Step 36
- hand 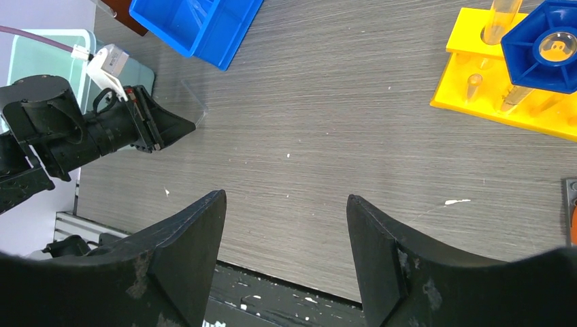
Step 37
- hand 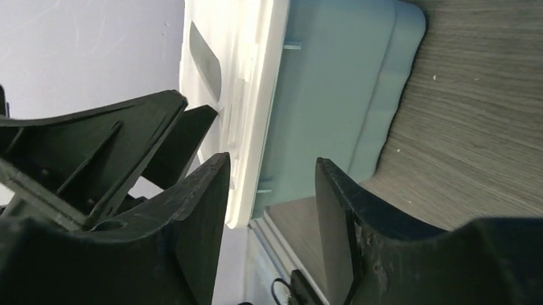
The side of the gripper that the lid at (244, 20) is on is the left.
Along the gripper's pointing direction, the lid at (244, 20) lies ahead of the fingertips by 109 mm.
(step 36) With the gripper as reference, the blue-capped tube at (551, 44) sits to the right.
